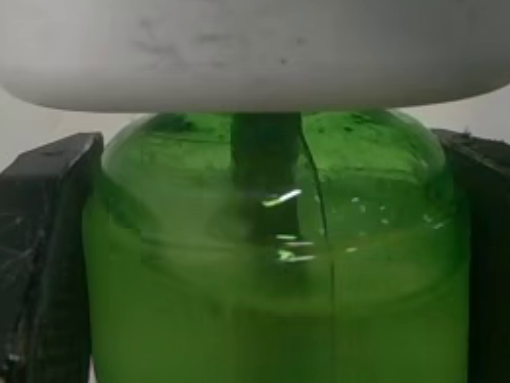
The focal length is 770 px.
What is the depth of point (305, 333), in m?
0.068
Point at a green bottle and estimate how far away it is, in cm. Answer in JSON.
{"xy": [280, 290], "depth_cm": 6.8}
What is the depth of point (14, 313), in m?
0.063
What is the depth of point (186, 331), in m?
0.071
